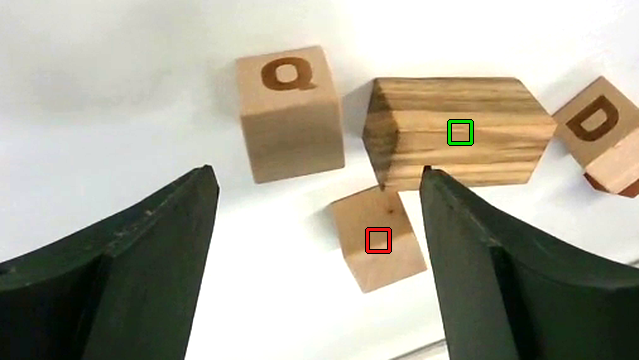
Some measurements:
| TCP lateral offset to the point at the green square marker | Right 0.05 m. |
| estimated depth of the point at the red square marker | 0.20 m. |
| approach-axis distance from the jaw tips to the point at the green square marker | 0.02 m. |
